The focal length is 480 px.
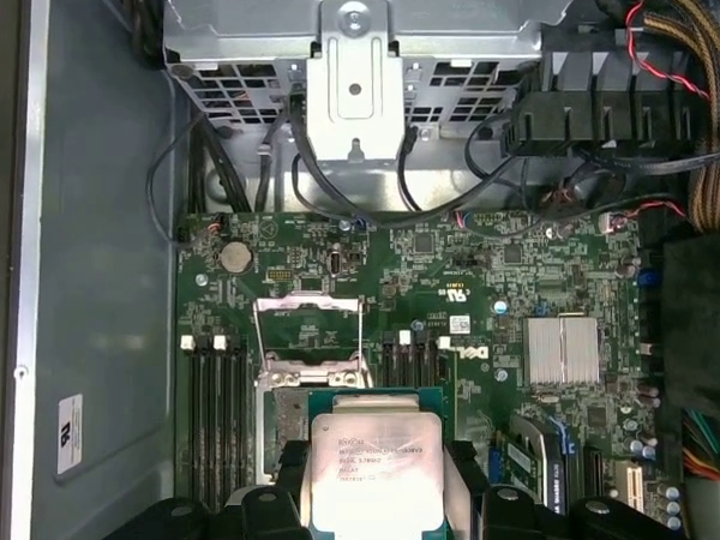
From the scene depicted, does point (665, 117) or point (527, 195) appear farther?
point (527, 195)

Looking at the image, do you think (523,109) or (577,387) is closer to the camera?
(523,109)

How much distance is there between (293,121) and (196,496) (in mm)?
237

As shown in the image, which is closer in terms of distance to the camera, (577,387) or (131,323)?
(131,323)

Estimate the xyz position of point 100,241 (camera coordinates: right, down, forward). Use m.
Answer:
(-0.122, -0.013, 0.220)

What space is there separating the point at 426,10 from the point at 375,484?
222 mm

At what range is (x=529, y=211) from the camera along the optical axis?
31.2cm

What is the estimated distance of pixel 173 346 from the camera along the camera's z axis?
30.4 centimetres

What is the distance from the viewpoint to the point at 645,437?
0.994 feet

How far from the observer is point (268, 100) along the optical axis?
0.290m

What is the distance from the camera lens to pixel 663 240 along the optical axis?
11.57 inches

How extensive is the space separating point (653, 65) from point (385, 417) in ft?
0.736

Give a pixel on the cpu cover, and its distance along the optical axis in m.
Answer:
[313,372], 0.298 m

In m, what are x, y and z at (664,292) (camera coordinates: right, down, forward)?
(0.182, 0.013, 0.285)

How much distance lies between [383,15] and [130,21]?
12.9cm

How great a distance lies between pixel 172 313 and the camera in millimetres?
304

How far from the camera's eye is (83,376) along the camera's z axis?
207 millimetres

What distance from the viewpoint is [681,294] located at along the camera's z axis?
0.270 metres

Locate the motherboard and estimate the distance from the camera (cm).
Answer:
(498, 285), 31.2 cm
